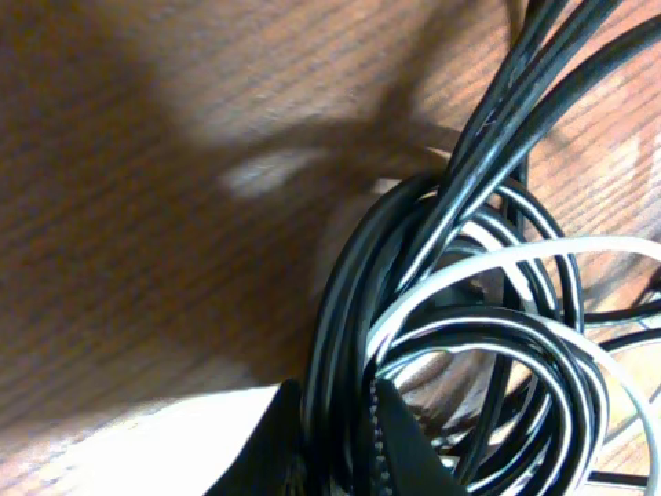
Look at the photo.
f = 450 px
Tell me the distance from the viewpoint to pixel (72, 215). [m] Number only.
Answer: 0.073
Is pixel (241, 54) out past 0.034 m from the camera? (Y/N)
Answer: Y
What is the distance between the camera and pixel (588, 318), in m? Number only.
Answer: 0.146
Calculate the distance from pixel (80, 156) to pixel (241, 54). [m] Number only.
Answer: 0.031
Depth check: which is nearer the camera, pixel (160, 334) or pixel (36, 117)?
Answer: pixel (36, 117)
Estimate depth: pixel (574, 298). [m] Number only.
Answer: 0.118
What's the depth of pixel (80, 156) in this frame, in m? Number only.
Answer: 0.070
